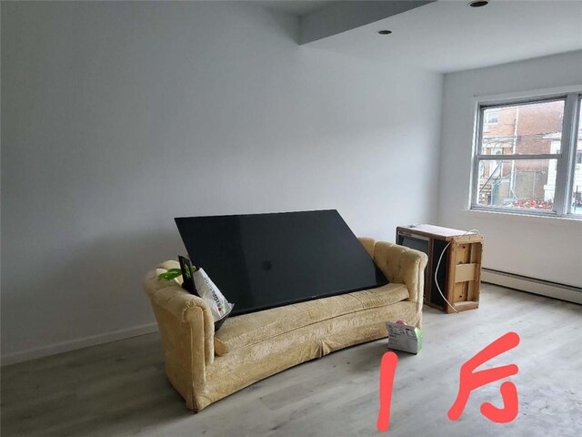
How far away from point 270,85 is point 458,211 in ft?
8.78

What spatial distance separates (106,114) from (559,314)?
12.9 ft

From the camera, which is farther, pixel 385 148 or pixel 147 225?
pixel 385 148

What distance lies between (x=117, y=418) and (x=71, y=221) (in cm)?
131

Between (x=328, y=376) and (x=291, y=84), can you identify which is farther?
(x=291, y=84)

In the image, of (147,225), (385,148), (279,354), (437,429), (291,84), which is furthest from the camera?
(385,148)

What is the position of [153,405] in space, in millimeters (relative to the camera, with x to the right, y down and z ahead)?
(-727, 987, 2211)

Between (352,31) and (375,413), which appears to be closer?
(375,413)

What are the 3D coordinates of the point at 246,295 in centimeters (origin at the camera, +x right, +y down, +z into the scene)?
(-28, 49, 265)

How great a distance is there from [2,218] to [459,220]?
4333mm

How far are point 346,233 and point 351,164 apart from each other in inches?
37.1

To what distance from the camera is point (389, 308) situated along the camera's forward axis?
2980 mm

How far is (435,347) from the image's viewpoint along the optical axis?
2.93m

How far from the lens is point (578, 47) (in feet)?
12.0

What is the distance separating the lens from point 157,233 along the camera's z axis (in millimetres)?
3088

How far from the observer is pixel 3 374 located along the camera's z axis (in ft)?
8.20

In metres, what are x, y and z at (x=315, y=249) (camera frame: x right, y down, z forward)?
(0.19, 0.24, 3.22)

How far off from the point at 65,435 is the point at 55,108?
1.88m

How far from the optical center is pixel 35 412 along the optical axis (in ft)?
7.02

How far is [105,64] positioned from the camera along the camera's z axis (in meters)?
2.76

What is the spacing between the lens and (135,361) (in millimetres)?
2678

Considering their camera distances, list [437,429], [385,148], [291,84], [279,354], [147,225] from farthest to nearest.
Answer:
[385,148], [291,84], [147,225], [279,354], [437,429]

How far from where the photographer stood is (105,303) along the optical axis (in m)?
2.93
